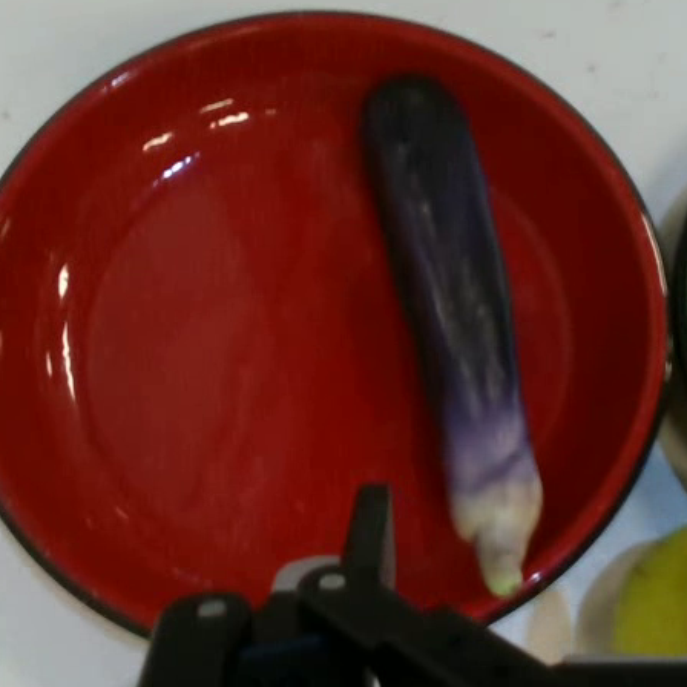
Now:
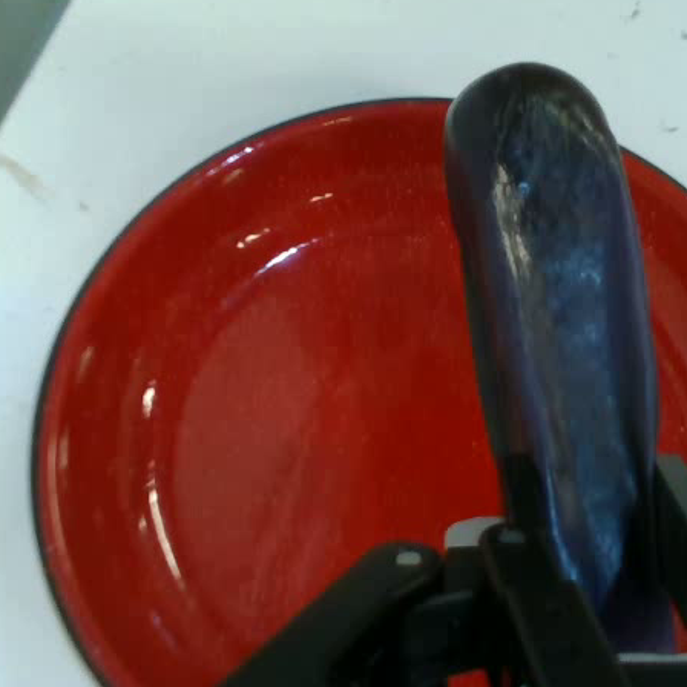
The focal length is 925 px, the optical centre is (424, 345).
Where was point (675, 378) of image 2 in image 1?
[547, 256]
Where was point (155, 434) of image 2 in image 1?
[70, 322]
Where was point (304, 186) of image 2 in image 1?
[204, 93]
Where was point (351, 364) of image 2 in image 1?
[253, 254]
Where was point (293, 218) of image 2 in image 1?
[196, 122]
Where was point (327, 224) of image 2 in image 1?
[229, 127]
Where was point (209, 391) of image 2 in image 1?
[121, 282]
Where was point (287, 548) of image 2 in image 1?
[196, 416]
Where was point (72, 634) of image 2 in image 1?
out of view
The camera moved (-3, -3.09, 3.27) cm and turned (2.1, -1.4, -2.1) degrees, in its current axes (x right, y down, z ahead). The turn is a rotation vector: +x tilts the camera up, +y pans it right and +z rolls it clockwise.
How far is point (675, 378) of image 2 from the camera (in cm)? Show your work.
Match in image 1: (547, 256)
Lens distortion: small
Corrected for the turn = (547, 256) rotated by (-2.1, 1.4, 2.1) degrees = (572, 295)
Parallax in x = 572 - 675 = -103 px
Pixels from centre = 572 - 424 = 148 px
Depth = (focal length * move right - pixels from centre * move ahead) / parallax = (925 * (-3) - 148 * 3.27) / (-103) = (-2775 - 483.96) / (-103) = -3258.96 / (-103) = 31.6 cm
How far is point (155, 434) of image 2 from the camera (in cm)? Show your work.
Match in image 1: (70, 322)
Lens distortion: small
Corrected for the turn = (70, 322) rotated by (-2.1, 1.4, 2.1) degrees = (96, 344)
Parallax in y = 344 - 434 = -90 px
Pixels from centre = 344 - 345 = -1 px
Depth = (focal length * move down - pixels from centre * move ahead) / parallax = (925 * (-3.09) - (-1) * 3.27) / (-90) = (-2858.25 - (-3.27)) / (-90) = -2854.98 / (-90) = 31.7 cm
